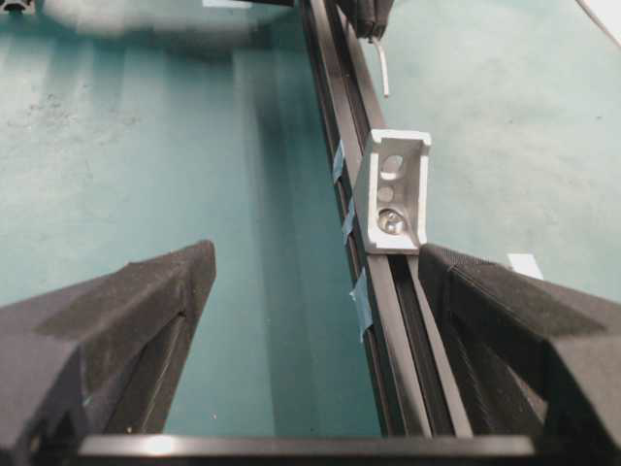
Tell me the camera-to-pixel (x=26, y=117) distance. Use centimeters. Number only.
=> 26.6
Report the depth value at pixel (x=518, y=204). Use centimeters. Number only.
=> 27.3
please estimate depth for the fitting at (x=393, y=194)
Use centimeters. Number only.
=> 20.2
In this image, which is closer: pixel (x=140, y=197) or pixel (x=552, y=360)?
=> pixel (x=552, y=360)
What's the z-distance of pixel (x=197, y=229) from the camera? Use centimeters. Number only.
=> 23.6
